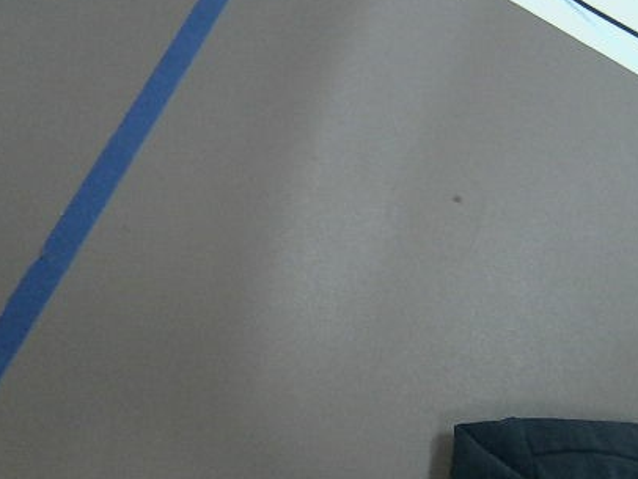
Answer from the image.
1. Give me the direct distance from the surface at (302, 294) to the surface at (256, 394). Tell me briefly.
0.040 m
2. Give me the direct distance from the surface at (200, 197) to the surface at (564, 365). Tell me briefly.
0.151 m
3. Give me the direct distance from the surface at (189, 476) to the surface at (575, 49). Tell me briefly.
0.265 m
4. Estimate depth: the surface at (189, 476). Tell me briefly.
Looks like 0.217 m.
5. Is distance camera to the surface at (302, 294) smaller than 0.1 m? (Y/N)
N
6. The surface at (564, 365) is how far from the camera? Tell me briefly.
About 0.278 m.
